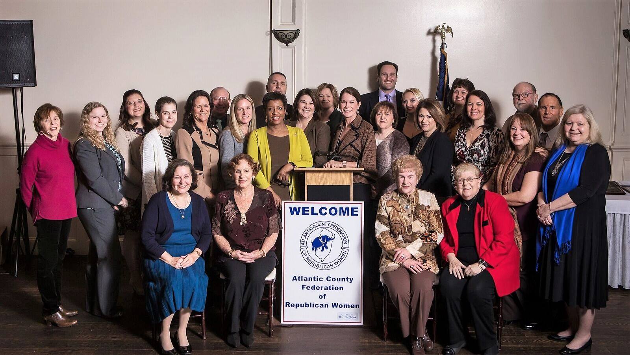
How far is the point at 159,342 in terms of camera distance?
3.43 meters

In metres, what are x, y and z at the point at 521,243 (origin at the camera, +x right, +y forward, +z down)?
(1.42, 3.59, 0.45)

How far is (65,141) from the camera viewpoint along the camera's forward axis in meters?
3.71

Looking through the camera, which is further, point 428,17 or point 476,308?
point 428,17

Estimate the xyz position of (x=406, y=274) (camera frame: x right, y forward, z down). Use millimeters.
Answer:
(594, 3377, 629)

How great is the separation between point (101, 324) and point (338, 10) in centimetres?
376

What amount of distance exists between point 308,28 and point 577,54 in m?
2.80

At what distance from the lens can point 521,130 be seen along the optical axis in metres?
3.57

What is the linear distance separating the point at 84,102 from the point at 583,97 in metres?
5.30

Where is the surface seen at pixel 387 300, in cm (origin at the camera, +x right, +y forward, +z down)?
(49, 351, 82)

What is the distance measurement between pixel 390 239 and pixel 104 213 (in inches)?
80.1

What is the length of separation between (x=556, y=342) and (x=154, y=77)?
14.7ft

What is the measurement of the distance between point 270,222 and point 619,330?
2539mm

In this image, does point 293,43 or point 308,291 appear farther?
point 293,43

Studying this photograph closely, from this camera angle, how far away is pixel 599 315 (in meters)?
3.93

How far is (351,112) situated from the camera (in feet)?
13.6

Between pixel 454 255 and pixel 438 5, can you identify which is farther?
pixel 438 5

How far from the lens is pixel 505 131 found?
12.2 ft

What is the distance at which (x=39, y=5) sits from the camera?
18.2ft

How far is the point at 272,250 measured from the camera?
3.63m

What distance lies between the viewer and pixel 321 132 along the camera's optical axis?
4.19 metres
